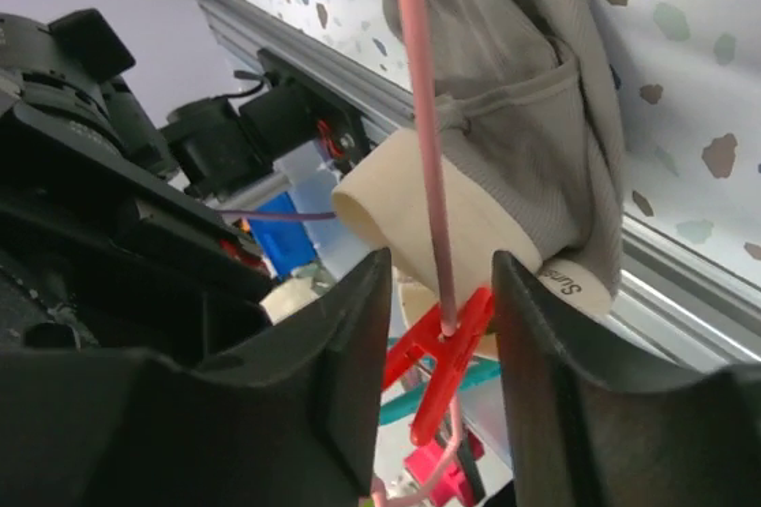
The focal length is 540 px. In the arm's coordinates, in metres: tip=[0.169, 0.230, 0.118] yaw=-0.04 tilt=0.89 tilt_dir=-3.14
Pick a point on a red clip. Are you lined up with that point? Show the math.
Red clip: pixel (456, 355)
Going straight down, the gripper lands at: (680, 89)
Error right in the picture ≈ 0.018 m (as if seen from straight overhead; perspective puts the point's pixel left of the landing spot)
Error up in the picture ≈ -0.022 m
Picture right, in the arm's axes = (cos(yaw), sin(yaw)) = (cos(-0.04), sin(-0.04)) = (0.999, -0.040)
Picture up, in the arm's axes = (-sin(yaw), cos(yaw)) = (0.040, 0.999)
Move = error right × picture right + error up × picture up = 0.018 × (0.999, -0.040) + (-0.022) × (0.040, 0.999) = (0.017, -0.023) m
Goal = tip + move = (0.169, 0.230) + (0.017, -0.023) = (0.186, 0.207) m
Length of the move = √(0.017² + (-0.023)²) = 0.029 m
Lined up (within 0.02 m)? 0.029 ≥ 0.02, so no
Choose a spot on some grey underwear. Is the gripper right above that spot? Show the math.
Grey underwear: pixel (538, 62)
Going straight down, the gripper lands at: (680, 89)
Error right in the picture ≈ -0.049 m
Error up in the picture ≈ -0.006 m (as if seen from straight overhead; perspective puts the point's pixel above the landing spot)
Picture right, in the arm's axes = (cos(yaw), sin(yaw)) = (cos(-0.04), sin(-0.04)) = (0.999, -0.040)
Picture up, in the arm's axes = (-sin(yaw), cos(yaw)) = (0.040, 0.999)
Move = error right × picture right + error up × picture up = -0.049 × (0.999, -0.040) + (-0.006) × (0.040, 0.999) = (-0.049, -0.004) m
Goal = tip + move = (0.169, 0.230) + (-0.049, -0.004) = (0.120, 0.226) m
Length of the move = √((-0.049)² + (-0.004)²) = 0.049 m
Lined up (within 0.02 m)? 0.049 ≥ 0.02, so no
